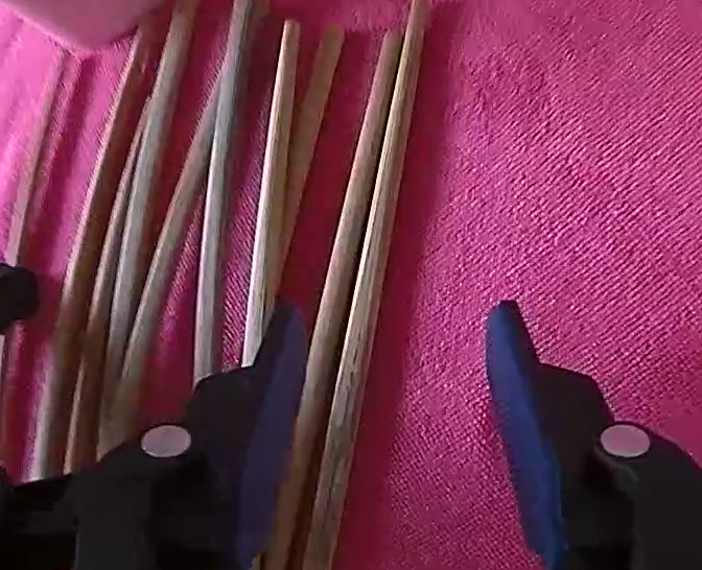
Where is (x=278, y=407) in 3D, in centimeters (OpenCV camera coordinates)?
(-1.2, 2.0, 10.3)

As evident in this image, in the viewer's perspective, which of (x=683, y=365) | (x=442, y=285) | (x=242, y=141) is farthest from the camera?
(x=242, y=141)

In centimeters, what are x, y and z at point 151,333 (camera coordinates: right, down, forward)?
(-5.6, 1.5, 17.8)

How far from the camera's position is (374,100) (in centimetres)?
16.2

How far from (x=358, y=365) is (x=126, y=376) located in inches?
2.76

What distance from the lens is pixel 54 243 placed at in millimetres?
198

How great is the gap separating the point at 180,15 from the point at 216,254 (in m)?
0.079

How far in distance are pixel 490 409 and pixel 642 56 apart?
0.306ft

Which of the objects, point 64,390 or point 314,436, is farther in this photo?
point 64,390

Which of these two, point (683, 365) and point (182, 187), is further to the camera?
point (182, 187)

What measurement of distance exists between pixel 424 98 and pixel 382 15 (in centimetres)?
2.9

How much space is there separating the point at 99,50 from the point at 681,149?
186 mm

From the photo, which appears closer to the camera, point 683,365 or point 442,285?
point 683,365

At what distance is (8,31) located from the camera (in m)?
0.223

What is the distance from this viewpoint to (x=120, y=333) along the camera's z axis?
7.13 inches

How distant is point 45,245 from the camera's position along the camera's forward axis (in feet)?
0.655

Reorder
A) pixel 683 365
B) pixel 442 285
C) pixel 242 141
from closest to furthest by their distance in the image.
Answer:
pixel 683 365 < pixel 442 285 < pixel 242 141

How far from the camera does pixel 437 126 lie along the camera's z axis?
0.514ft

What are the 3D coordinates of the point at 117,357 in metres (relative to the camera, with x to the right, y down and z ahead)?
(-0.068, 0.023, 0.181)

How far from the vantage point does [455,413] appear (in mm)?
149

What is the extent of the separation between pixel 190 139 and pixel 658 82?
131mm

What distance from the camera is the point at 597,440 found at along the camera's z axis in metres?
0.083

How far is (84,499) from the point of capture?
7.5 cm
